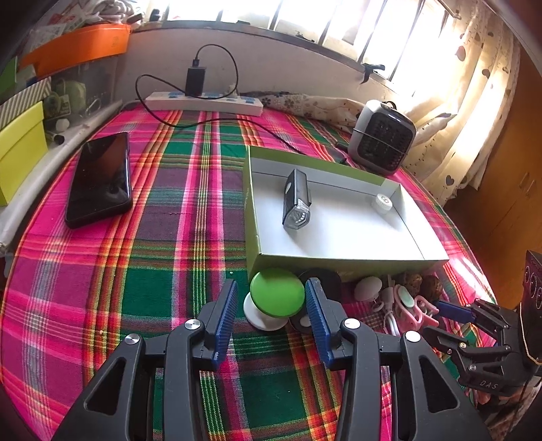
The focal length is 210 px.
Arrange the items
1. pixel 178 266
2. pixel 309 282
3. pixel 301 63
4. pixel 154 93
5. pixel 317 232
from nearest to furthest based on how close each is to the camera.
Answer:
pixel 309 282 → pixel 178 266 → pixel 317 232 → pixel 154 93 → pixel 301 63

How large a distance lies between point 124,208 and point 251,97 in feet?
1.463

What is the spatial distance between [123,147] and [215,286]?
21.1 centimetres

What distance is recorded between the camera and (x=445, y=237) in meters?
0.298

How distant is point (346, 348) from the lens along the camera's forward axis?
67 millimetres

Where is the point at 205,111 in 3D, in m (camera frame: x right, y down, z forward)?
(-0.133, -0.242, 0.362)

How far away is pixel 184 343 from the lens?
0.212ft

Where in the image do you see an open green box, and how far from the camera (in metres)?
(252,217), 0.148 metres

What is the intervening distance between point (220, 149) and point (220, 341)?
248 millimetres

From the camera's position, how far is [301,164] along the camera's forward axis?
9.57 inches

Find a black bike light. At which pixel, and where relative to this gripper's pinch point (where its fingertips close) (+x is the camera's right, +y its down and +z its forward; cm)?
(296, 200), offset (2.3, -6.1, 5.1)

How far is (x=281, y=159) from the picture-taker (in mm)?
236

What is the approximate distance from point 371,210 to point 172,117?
370mm

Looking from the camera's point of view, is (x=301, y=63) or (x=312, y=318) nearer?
(x=312, y=318)

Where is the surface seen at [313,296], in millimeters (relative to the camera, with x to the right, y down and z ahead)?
(22, 33, 101)

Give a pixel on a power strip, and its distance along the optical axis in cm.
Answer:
(203, 102), 35.0 cm

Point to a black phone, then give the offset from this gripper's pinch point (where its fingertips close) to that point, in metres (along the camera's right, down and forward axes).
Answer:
[100,180], offset (-0.177, -0.087, 0.028)

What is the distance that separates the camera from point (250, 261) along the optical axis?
0.466ft

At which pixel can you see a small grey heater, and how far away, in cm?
[383,136], 31.7 cm

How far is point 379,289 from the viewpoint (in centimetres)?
14.7

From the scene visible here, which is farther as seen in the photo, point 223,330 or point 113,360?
point 223,330

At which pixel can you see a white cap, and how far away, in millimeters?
(382, 203), 250 millimeters

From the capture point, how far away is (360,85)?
0.483 m
